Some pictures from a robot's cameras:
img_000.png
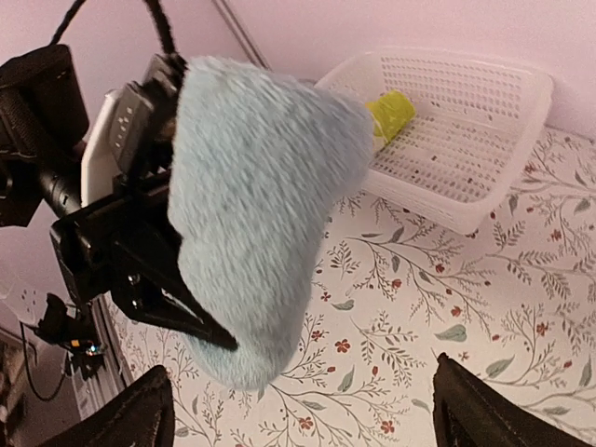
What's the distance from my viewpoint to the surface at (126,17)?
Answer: Roughly 54.0cm from the viewpoint.
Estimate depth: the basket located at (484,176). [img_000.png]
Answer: 36.9cm.
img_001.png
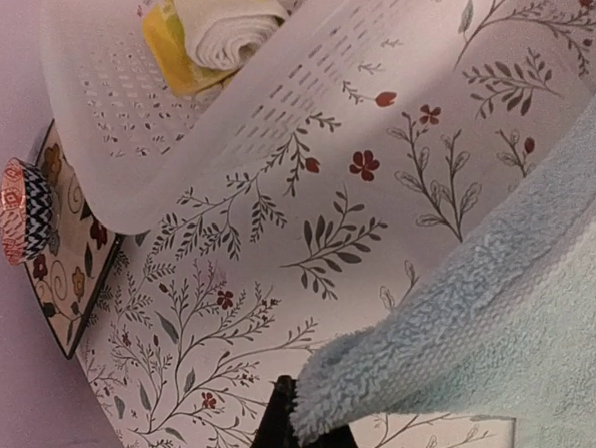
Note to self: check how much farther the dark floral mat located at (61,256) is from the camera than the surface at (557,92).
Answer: Something like 19.1cm.
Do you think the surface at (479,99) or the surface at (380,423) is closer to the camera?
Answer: The surface at (479,99) is nearer.
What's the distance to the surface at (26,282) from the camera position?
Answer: It's about 39.4cm away.
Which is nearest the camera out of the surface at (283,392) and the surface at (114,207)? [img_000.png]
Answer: The surface at (114,207).
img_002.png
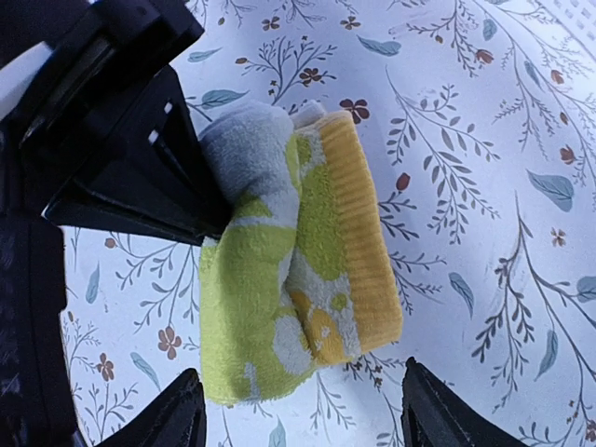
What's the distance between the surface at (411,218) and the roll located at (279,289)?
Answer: That's roughly 7.4cm.
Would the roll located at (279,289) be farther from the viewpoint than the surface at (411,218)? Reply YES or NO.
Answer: NO
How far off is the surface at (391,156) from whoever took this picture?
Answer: About 15.6cm from the camera.
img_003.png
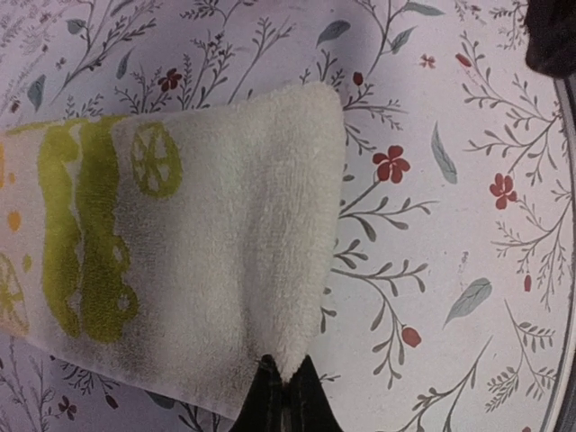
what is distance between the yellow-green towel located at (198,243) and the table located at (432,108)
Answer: Looks like 12.9cm.
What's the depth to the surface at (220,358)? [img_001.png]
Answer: 23.1cm.
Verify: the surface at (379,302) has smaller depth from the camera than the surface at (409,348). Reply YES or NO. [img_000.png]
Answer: NO
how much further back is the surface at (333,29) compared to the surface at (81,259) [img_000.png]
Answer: By about 40.3cm.
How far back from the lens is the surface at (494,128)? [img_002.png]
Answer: The surface at (494,128) sits about 14.6cm away.
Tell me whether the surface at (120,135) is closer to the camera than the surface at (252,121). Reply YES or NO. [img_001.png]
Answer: NO
